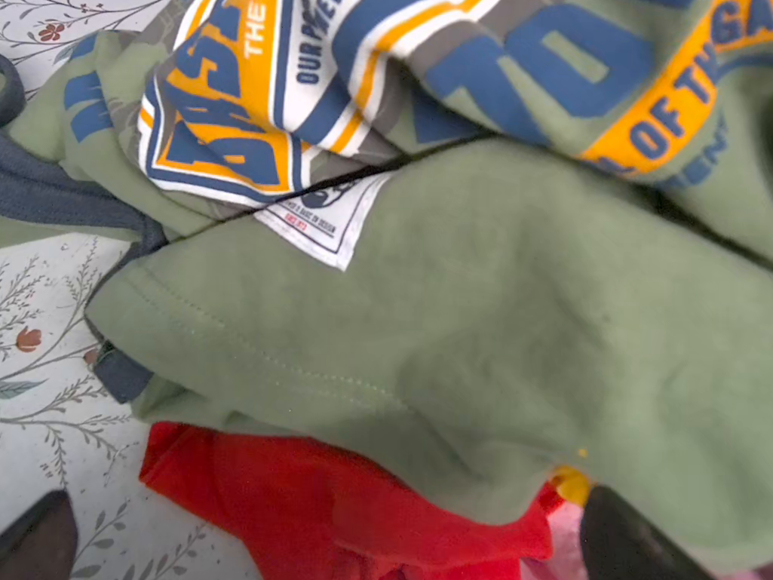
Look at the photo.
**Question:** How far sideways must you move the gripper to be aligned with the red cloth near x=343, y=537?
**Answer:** Right 0.007 m

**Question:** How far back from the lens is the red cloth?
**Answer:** 0.153 m

